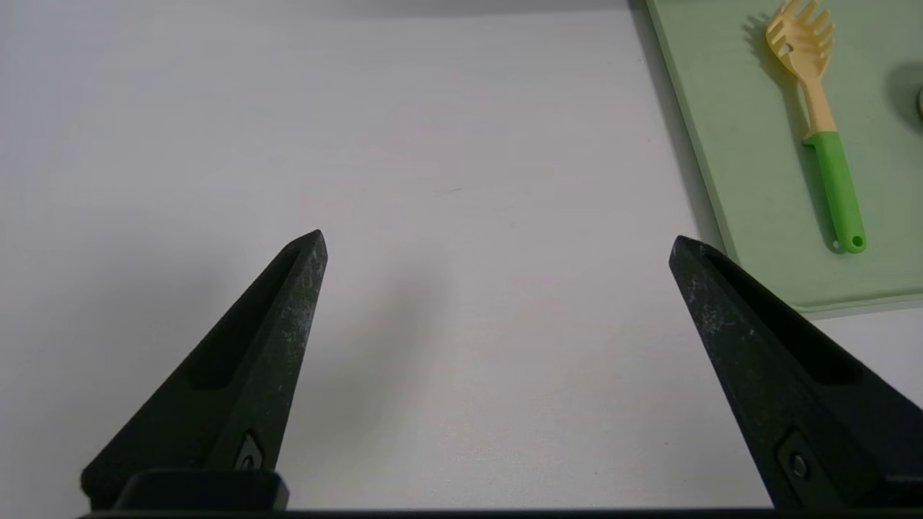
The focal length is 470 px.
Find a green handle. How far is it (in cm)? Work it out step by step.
Location: (825, 141)
Edge pixels: (819, 132), (860, 251)
Apparent size = √((860 − 819)² + (251 − 132)²) = 126 px
Real size ≈ 7.5 cm
Depth = focal length × real size ÷ apparent size = 470 × 7.5 ÷ 126 = 28.0 cm
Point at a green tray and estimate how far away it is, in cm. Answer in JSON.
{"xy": [735, 87], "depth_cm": 30.1}
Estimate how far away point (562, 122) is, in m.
0.285
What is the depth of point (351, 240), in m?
0.251
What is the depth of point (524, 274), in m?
0.251
